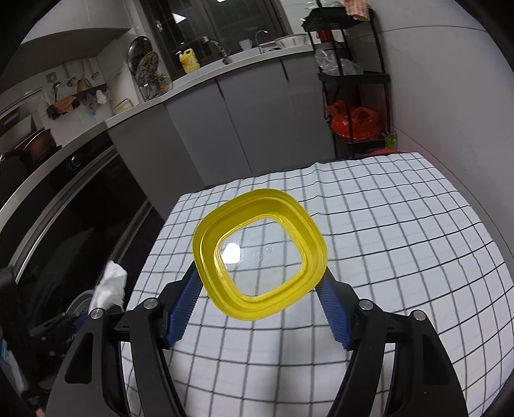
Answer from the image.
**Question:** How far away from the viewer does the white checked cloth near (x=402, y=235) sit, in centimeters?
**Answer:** about 24.6 cm

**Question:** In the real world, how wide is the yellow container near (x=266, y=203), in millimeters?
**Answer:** about 73 mm

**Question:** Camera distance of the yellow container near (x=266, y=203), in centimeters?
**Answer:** about 12.7 cm

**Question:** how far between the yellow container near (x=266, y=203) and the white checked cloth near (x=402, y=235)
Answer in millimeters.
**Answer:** about 252 mm

